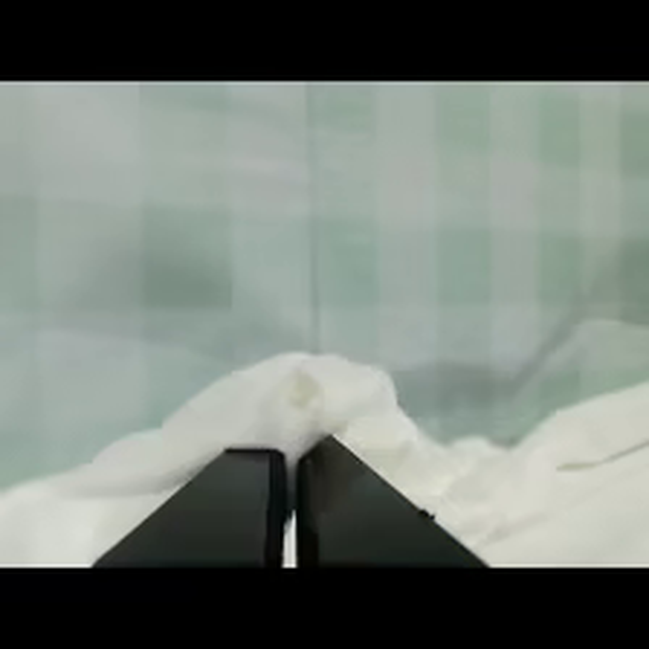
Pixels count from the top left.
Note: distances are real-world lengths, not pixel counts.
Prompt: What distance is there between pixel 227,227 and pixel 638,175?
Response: 28.7 cm

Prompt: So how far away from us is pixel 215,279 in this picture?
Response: 28.8 cm

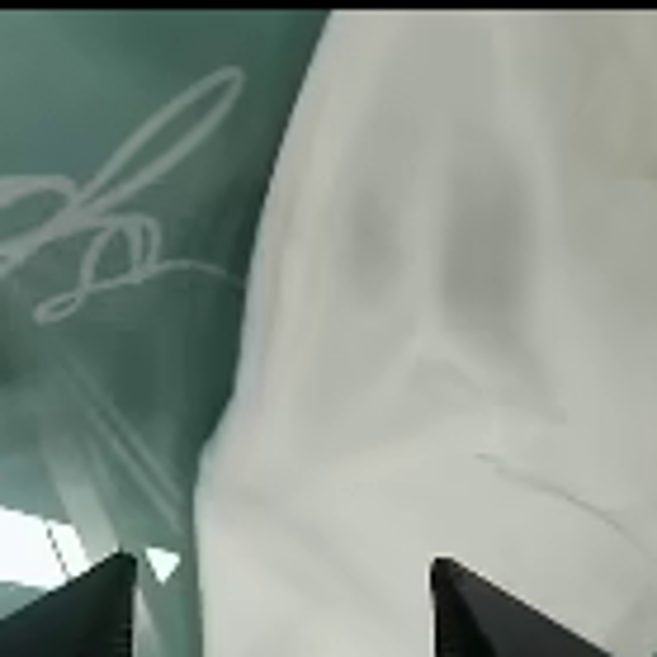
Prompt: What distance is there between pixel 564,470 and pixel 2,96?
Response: 18.7 cm

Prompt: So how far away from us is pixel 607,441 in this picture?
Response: 29.1 cm

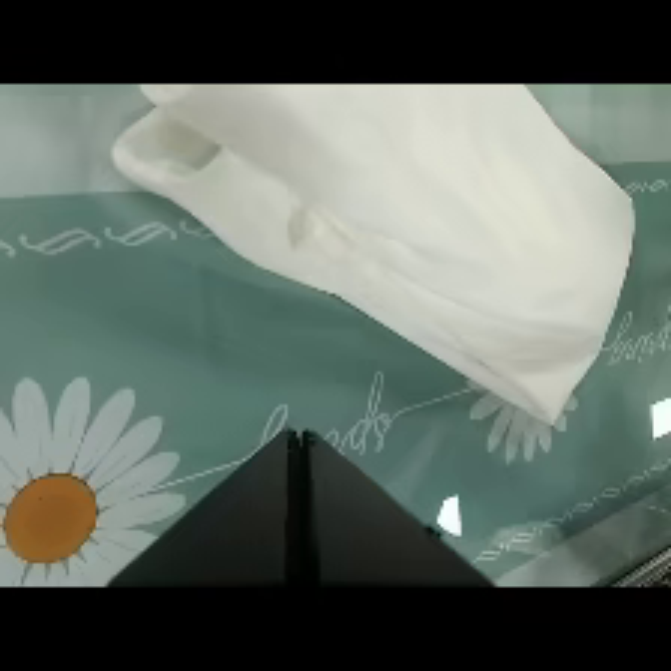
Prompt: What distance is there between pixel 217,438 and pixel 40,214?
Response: 12.8 cm

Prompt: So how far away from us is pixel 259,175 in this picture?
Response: 34.5 cm

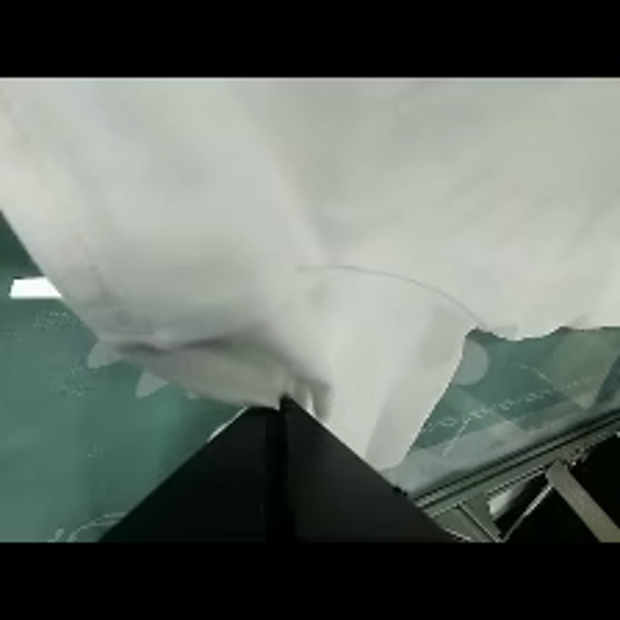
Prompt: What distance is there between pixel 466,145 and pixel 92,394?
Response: 14.2 cm

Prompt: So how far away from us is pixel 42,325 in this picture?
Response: 15.6 cm

